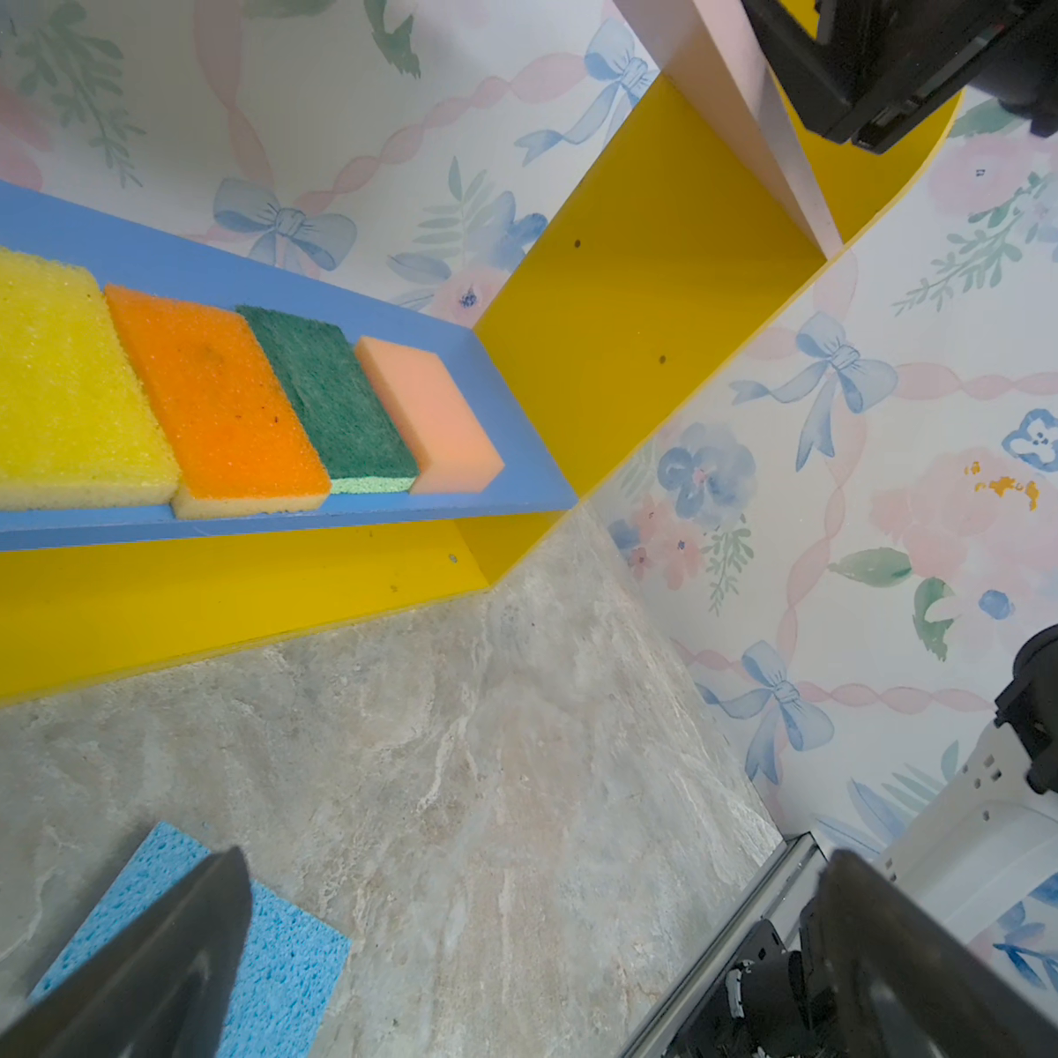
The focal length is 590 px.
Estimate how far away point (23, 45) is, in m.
0.426
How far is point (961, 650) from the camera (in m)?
0.670
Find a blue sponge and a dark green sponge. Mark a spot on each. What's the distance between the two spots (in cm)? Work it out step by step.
Blue sponge: pixel (295, 953), depth ~ 30.9 cm
Dark green sponge: pixel (366, 457), depth ~ 33.2 cm
Gap in the image plane ~ 24.7 cm
Depth gap = 33.2 - 30.9 = 2.3 cm
Total distance = sqrt(gap in the image plane**2 + depth gap**2) = sqrt(24.7**2 + 2.3**2) = 24.8 cm
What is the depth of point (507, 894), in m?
0.428
